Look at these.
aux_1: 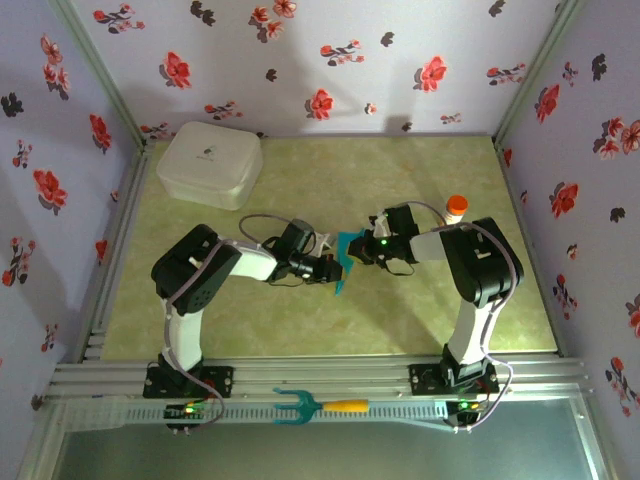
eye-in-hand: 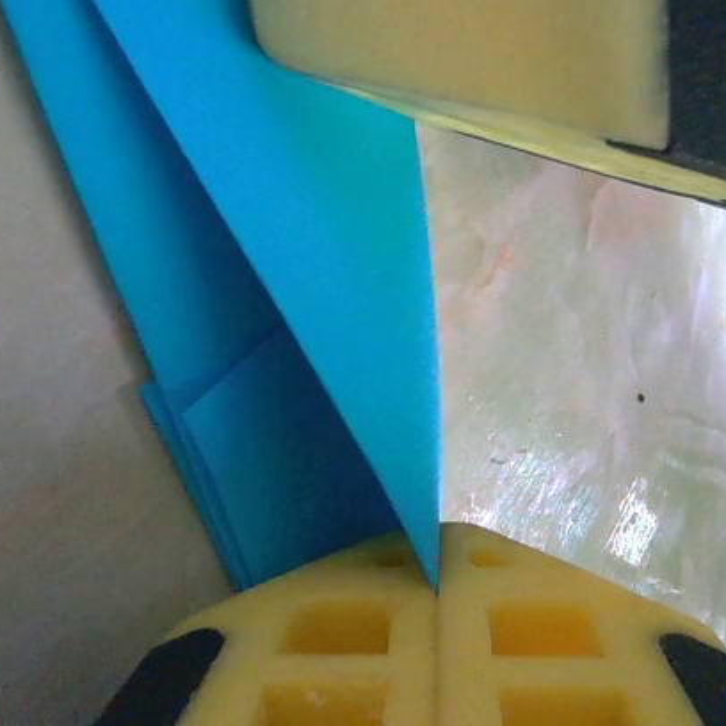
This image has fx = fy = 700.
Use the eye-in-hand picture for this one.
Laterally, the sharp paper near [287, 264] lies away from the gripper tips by 0.6 inches left.
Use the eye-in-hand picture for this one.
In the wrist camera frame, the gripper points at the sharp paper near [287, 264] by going up.
